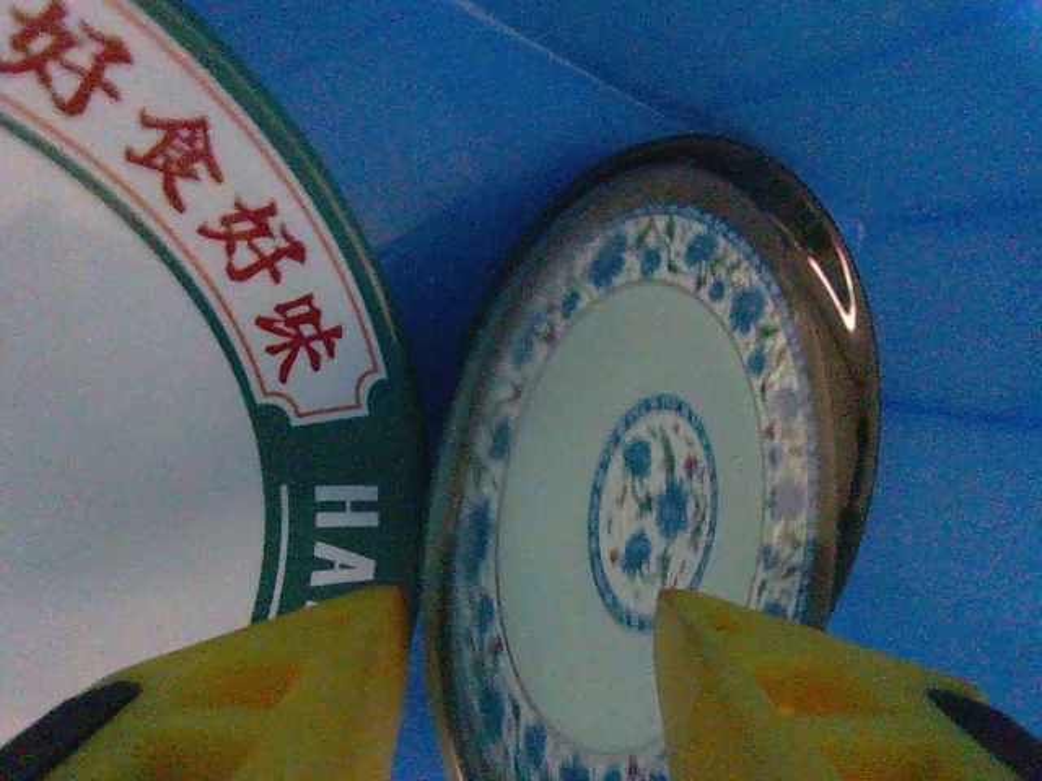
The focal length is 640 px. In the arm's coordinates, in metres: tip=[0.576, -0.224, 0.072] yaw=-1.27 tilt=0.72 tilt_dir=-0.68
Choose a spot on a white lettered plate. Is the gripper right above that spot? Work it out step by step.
White lettered plate: at (132, 490)
Going straight down, the gripper lands at: (458, 576)
Gap right in the picture: about -0.047 m
Gap up in the picture: about 0.018 m
Picture right, in the arm's axes = (cos(yaw), sin(yaw)) = (cos(-1.27), sin(-1.27)) = (0.296, -0.955)
Picture up, in the arm's axes = (-sin(yaw), cos(yaw)) = (0.955, 0.296)
Move = gap right * picture right + gap up * picture up = -0.047 * (0.296, -0.955) + 0.018 * (0.955, 0.296) = (0.003, 0.050) m
Target = tip + move = (0.576, -0.224) + (0.003, 0.050) = (0.579, -0.174) m
Distance to move = sqrt(0.003^2 + 0.050^2) = 0.050 m
Lined up (within 0.02 m)? 0.050 >= 0.02, so no
